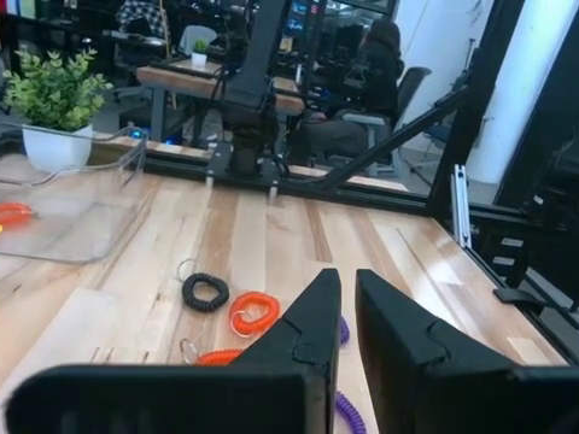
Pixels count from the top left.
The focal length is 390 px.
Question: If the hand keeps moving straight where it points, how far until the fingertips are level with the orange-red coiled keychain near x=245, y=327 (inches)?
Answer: Estimated 8 in.

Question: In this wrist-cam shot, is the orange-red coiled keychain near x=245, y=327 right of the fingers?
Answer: no

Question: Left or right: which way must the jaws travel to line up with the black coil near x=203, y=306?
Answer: Left, as far as I can tell.

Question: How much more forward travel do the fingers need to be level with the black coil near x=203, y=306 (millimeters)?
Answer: It's 216 mm.

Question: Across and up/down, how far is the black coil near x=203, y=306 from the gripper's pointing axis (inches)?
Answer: The gripper should go 4 in to the left and 6 in down.

